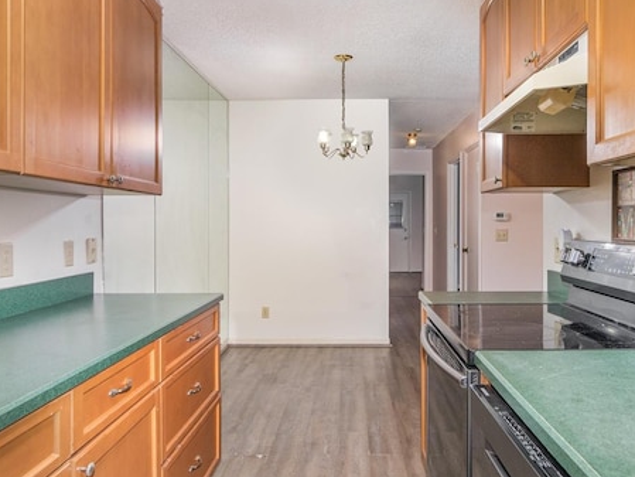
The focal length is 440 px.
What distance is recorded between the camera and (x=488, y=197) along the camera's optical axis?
14.7 feet

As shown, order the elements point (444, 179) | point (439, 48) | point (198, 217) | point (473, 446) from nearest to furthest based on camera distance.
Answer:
point (473, 446)
point (439, 48)
point (198, 217)
point (444, 179)

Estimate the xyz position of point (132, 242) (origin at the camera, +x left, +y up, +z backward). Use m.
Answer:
(1.08, -0.03, -2.66)

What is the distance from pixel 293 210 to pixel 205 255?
100cm

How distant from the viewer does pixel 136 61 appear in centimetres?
184

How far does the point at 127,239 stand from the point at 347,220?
2.22m

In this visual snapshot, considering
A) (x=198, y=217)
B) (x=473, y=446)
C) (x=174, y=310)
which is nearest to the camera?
(x=473, y=446)

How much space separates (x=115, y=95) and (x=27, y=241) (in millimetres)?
658

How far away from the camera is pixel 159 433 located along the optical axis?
4.93ft

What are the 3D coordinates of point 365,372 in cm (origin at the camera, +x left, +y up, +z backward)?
(-40, -109, -355)

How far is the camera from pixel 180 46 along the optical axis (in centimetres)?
311

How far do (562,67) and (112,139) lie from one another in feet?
4.98

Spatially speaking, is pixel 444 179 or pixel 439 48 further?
pixel 444 179

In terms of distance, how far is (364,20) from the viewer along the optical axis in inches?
104

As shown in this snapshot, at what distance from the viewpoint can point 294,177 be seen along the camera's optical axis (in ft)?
14.3

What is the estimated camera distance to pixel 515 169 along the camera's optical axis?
1785mm

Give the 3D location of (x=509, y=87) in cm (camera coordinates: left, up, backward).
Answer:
(-78, 61, -173)

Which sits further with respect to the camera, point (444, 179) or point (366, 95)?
point (444, 179)

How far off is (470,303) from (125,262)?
1872 millimetres

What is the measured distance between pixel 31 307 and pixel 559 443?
182cm

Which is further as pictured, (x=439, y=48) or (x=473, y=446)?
(x=439, y=48)

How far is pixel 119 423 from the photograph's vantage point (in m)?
1.26

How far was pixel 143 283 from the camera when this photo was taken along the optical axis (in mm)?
2805
